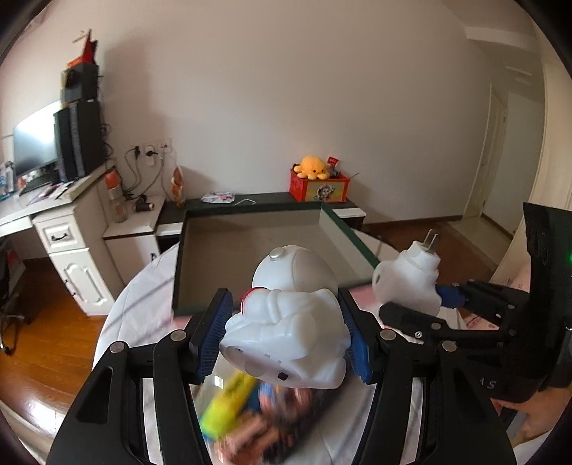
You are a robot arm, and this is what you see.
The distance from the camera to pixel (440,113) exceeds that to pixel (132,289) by 113.3 cm.
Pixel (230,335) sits 8.1 cm from the camera.
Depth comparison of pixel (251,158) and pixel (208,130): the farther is pixel (251,158).
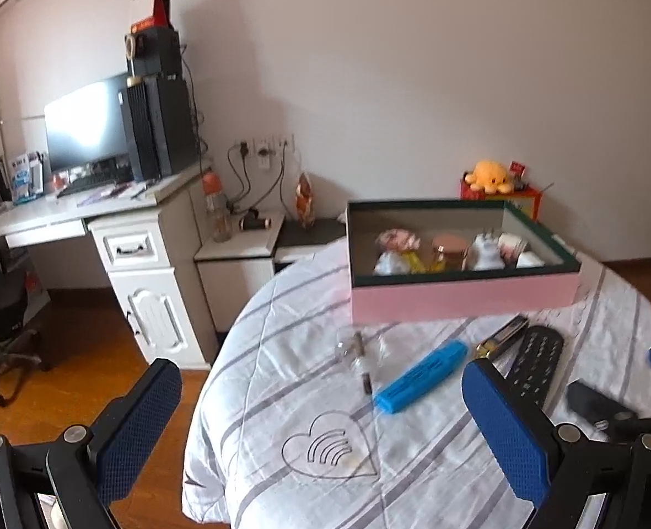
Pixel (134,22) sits 87.0 cm from the camera.
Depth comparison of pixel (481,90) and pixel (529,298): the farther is pixel (481,90).
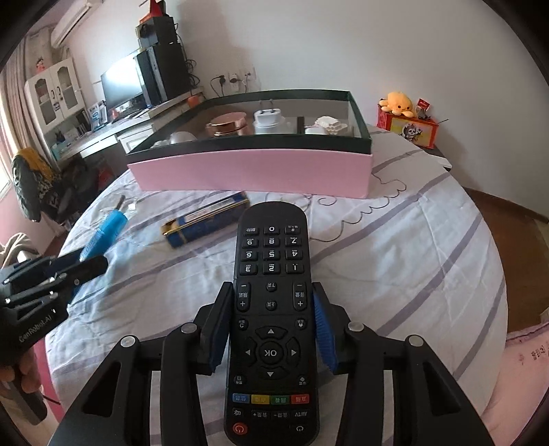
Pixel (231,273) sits 14.4 cm from the camera.
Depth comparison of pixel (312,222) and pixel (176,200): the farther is pixel (176,200).
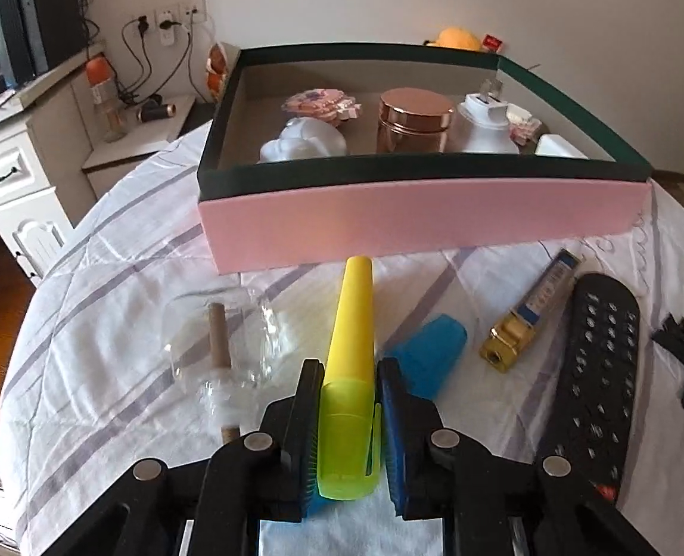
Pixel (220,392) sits 13.0 cm from the camera.
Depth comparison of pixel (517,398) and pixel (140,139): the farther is pixel (140,139).
